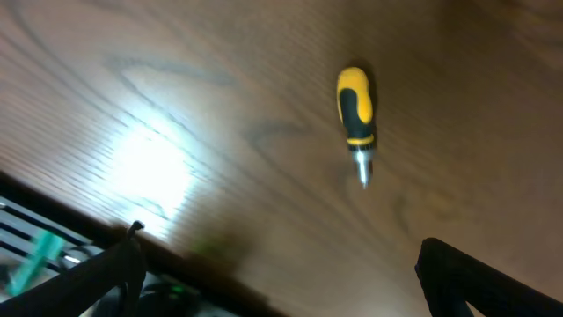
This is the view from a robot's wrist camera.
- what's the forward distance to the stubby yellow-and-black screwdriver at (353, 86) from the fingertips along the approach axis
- 174 millimeters or so.
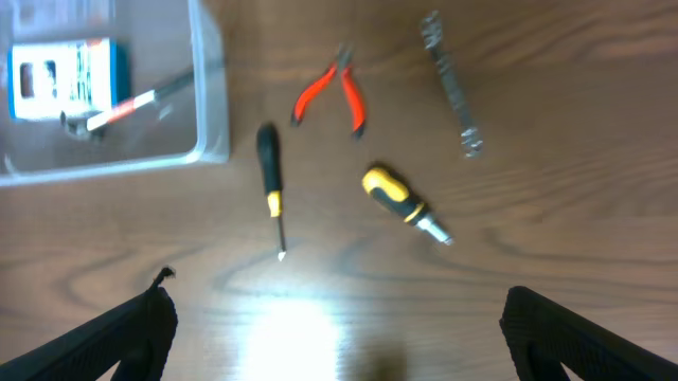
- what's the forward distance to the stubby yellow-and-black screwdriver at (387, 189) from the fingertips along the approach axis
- 255 millimeters or so.
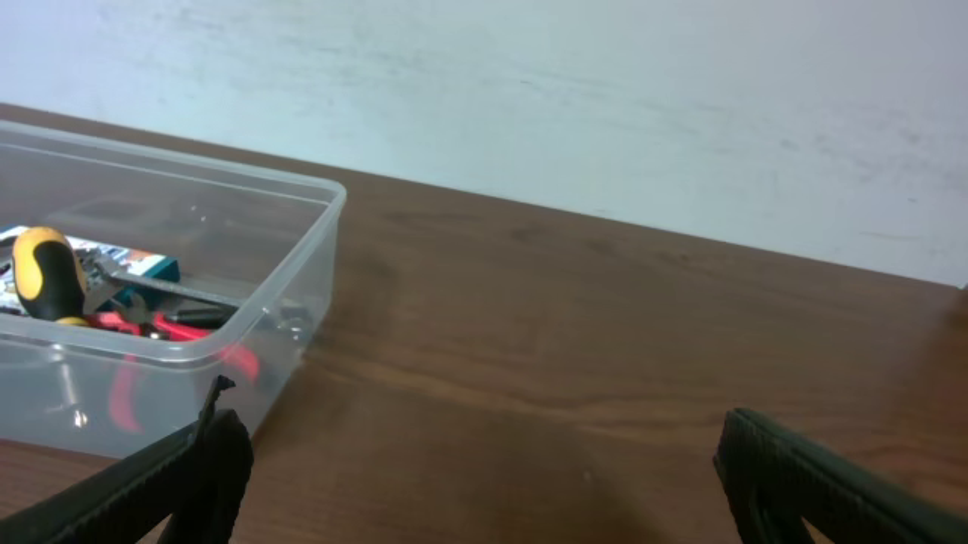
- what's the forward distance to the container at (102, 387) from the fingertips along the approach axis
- 93 millimeters or so.
